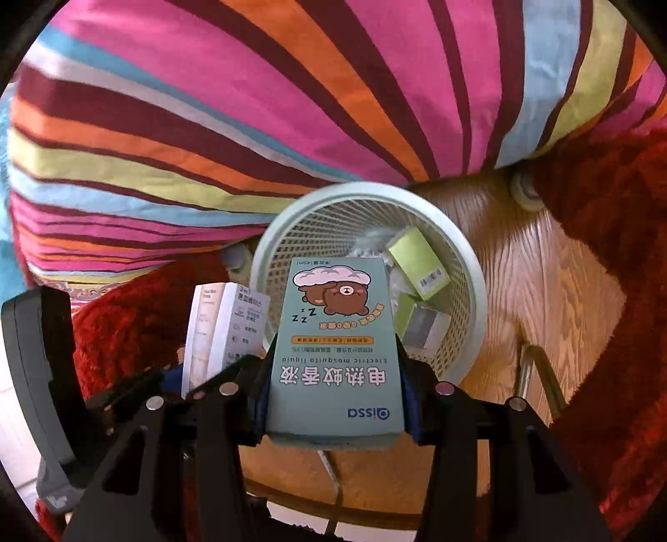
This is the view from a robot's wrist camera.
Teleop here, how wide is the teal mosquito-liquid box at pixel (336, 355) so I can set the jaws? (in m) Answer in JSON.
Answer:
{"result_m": 0.046}
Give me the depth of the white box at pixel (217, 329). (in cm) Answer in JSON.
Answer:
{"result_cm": 13.7}
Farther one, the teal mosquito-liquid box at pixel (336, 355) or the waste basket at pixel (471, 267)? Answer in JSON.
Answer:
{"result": "waste basket"}
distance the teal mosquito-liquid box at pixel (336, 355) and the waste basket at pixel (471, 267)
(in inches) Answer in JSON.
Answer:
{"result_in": 6.2}
